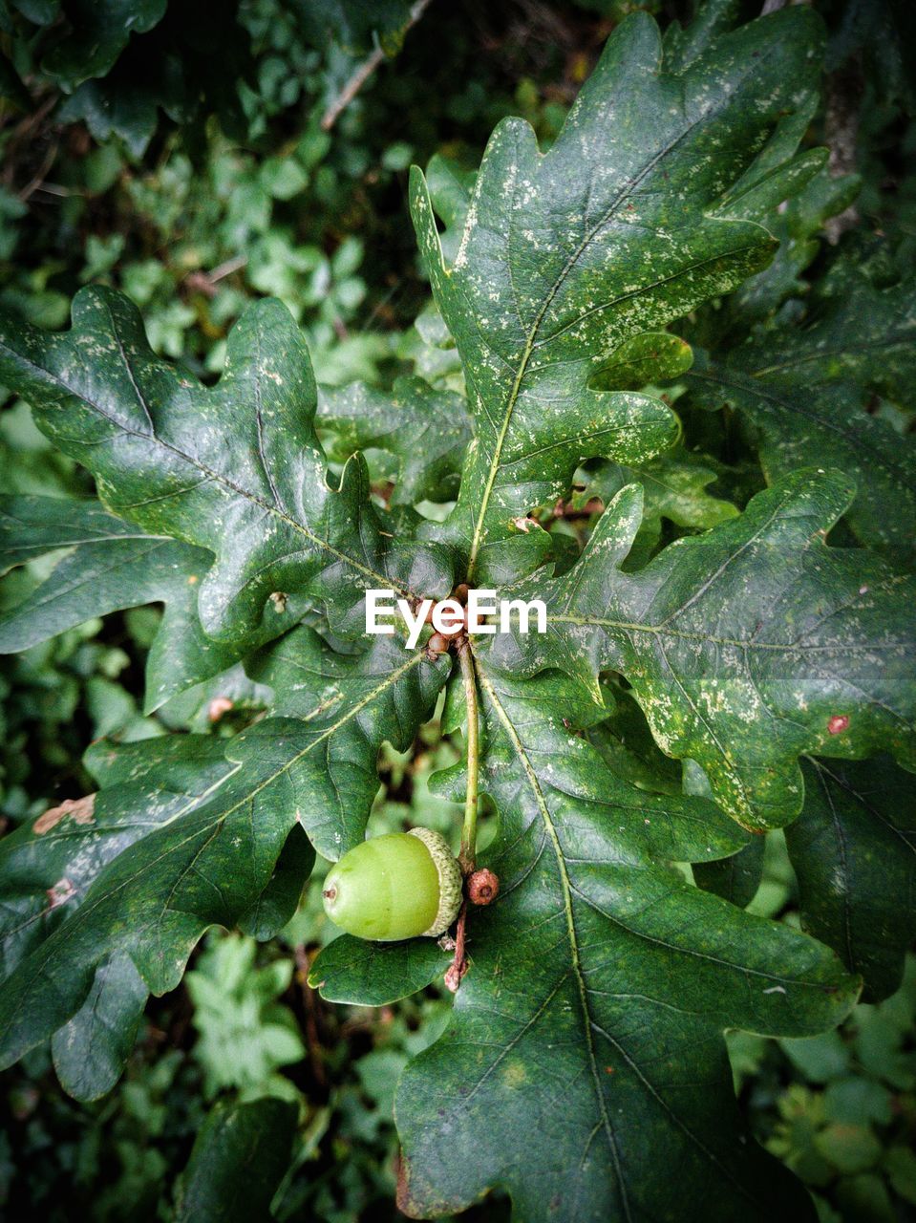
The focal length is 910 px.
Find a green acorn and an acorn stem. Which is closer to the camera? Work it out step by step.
Green acorn: pixel (395, 887), depth ≈ 14.9 cm
Acorn stem: pixel (471, 762), depth ≈ 17.3 cm
Depths: 14.9 < 17.3
Answer: green acorn
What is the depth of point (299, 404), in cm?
18.6
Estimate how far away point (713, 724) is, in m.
0.156
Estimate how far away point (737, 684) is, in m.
0.152
